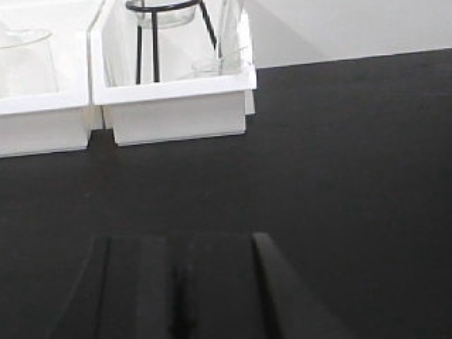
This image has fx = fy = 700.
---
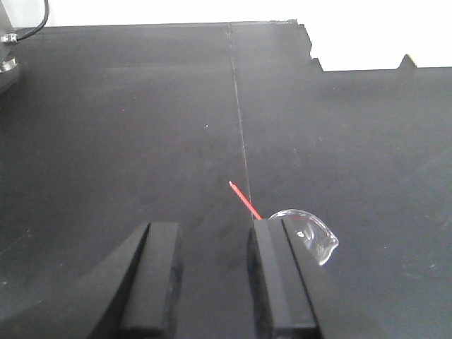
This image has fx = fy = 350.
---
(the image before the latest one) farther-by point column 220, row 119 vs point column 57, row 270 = 18 centimeters
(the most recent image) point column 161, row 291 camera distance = 8 centimeters
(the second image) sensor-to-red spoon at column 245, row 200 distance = 40 centimeters
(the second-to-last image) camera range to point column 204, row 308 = 9 centimeters
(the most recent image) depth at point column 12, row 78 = 60 centimeters
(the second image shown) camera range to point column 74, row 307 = 7 centimeters
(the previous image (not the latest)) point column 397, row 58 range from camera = 86 centimeters
